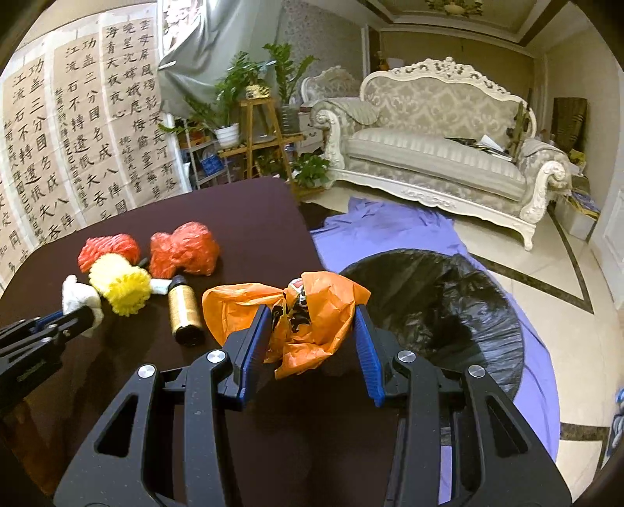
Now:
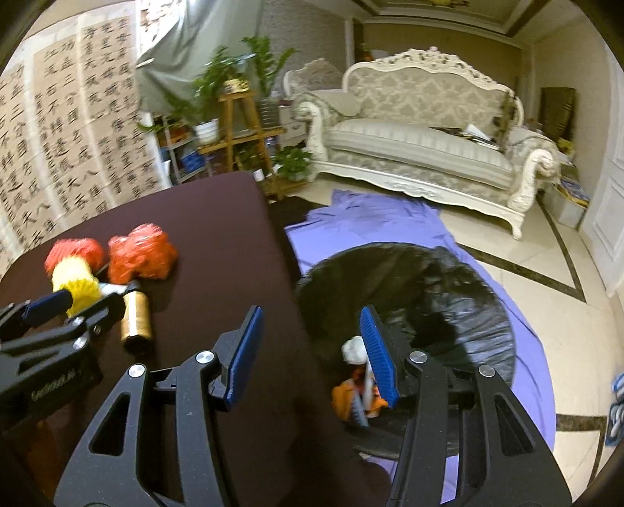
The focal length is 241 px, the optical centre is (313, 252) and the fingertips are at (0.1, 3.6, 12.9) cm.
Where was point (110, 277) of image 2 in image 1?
[151, 272]
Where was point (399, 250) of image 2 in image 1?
[420, 257]
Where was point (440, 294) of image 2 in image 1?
[457, 298]
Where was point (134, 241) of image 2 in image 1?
[181, 238]
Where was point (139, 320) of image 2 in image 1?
[189, 312]
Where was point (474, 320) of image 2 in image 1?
[488, 322]
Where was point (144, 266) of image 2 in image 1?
[191, 262]
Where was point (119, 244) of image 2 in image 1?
[163, 240]
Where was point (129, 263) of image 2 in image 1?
[174, 259]
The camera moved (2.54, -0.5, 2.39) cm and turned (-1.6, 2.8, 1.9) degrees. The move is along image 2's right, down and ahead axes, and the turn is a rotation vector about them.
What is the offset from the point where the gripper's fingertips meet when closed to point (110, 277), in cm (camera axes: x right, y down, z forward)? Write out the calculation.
Match in image 1: (151, 272)
Lens distortion: too large to triangulate
Depth by eye ≈ 17.7 cm
Right of the camera ≈ -20.3 cm
Down from the camera ≈ 2.5 cm
Offset = (right, down, depth) − fingertips = (-20.3, 2.5, 17.7) − (0.1, 3.6, 12.9) = (-20.4, -1.1, 4.8) cm
Between the fingers? no
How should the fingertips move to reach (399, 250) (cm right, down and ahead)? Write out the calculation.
Match in image 1: (420, 257)
Lens distortion: small
Corrected for the turn = (420, 257) rotated by (1.6, -2.8, -1.9) degrees = (406, 247)
Disparity in x = 406 − 399 = 7 px, too small to triangulate
Depth by eye ≈ 31.9 cm
Right of the camera ≈ 12.0 cm
Down from the camera ≈ -0.3 cm
Offset = (right, down, depth) − fingertips = (12.0, -0.3, 31.9) − (0.1, 3.6, 12.9) = (11.9, -3.9, 19.0) cm
Between the fingers? no
